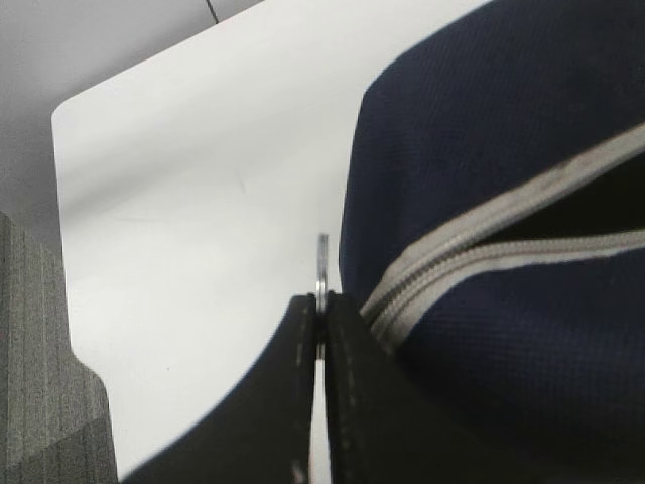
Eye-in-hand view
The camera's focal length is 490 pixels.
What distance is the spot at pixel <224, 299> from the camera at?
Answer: 395mm, roughly.
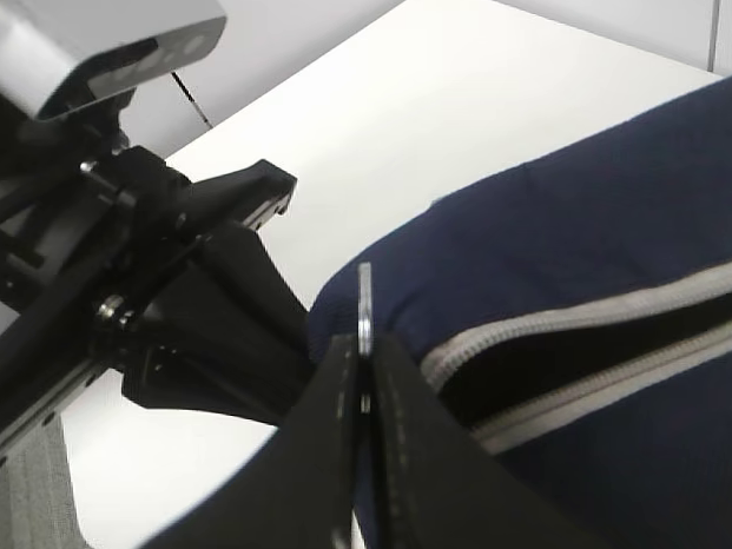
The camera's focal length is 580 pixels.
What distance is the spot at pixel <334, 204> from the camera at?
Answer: 566mm, roughly.
